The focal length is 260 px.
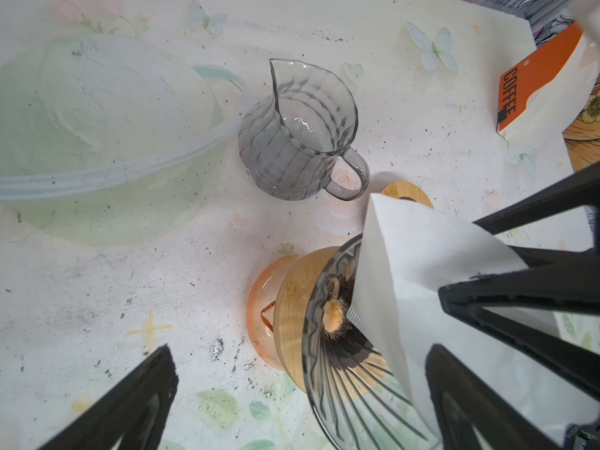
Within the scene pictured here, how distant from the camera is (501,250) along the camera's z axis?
12.1 cm

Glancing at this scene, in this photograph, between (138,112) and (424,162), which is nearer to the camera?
(138,112)

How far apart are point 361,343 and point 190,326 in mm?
153

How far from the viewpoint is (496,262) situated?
121 mm

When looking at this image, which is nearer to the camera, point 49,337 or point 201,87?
point 49,337

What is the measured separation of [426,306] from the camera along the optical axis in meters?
0.132

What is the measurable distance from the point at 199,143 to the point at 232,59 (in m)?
0.106

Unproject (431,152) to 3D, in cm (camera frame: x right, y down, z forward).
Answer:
(20.1, -10.4, 39.2)

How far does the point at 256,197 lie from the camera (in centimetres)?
28.2

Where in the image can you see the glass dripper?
(341, 376)

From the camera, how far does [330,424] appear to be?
122mm

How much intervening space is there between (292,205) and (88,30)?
0.834 ft

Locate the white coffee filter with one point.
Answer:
[421,263]

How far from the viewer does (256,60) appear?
0.306 meters

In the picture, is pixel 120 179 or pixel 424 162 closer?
pixel 120 179

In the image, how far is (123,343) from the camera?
0.733 feet

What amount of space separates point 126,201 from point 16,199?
0.247 feet

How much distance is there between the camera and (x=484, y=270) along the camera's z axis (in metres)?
0.122

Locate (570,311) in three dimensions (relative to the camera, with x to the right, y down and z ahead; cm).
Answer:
(9.5, 2.8, 9.2)
